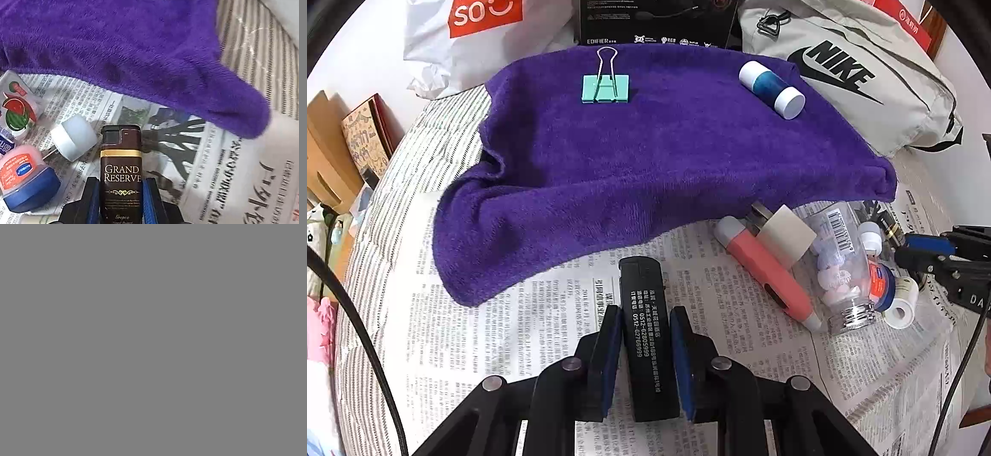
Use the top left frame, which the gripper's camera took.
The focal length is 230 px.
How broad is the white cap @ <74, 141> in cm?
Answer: 2.4 centimeters.
